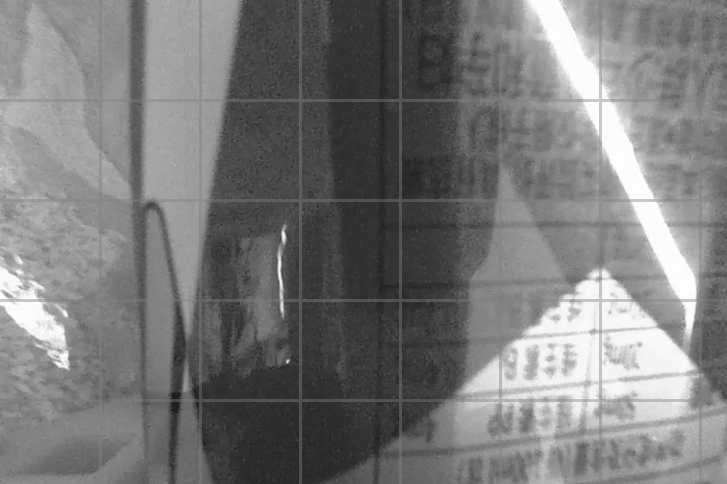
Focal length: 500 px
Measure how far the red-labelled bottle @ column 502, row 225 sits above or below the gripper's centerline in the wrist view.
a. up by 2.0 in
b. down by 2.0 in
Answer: a.
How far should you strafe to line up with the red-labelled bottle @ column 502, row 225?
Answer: right by 0.3 in
